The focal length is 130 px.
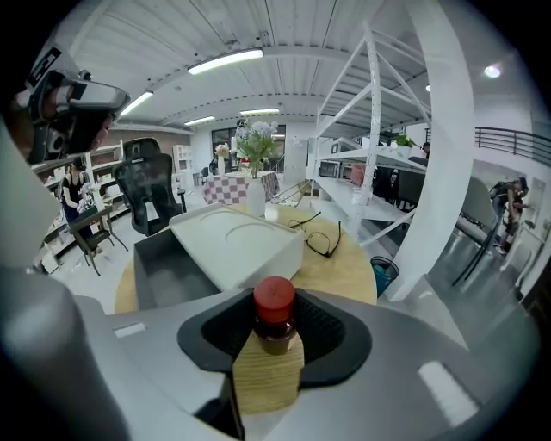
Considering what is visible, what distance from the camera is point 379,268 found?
0.80 m

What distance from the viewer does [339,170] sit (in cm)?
495.4

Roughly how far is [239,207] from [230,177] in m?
0.86

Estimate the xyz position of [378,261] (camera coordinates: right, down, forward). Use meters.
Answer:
(0.847, 0.303, 0.892)

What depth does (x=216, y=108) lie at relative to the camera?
122.12 inches

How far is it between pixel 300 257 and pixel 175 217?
269 mm

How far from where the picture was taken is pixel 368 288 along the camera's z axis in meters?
0.19

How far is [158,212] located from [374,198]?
2.11 m

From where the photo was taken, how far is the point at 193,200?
3460 millimetres

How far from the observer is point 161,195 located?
93.1 cm

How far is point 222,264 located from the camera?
14.4 cm

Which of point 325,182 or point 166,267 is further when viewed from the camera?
point 325,182

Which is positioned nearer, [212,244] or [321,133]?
[212,244]

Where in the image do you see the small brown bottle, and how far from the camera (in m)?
[274,321], 0.085 m

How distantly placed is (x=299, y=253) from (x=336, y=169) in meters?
5.93

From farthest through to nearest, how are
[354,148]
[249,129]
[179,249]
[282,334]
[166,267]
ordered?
[354,148]
[249,129]
[179,249]
[166,267]
[282,334]

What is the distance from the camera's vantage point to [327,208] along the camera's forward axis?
90.24 inches

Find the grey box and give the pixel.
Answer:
(168,275)

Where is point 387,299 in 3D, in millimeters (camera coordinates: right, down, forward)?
(966, 643, 822)
